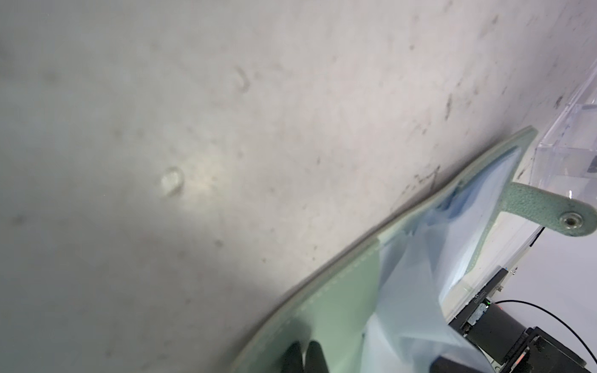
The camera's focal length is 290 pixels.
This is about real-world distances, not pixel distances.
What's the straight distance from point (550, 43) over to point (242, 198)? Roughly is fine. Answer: Approx. 11 centimetres
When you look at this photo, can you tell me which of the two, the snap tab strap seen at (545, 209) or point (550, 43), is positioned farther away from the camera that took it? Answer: The snap tab strap seen at (545, 209)
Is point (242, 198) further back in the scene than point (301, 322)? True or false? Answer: False
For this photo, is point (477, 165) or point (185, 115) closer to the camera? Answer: Point (185, 115)
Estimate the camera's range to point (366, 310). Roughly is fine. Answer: Approx. 11 centimetres
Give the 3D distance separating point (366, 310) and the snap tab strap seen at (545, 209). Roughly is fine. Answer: Approx. 12 centimetres
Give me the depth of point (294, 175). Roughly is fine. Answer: Approx. 5 centimetres
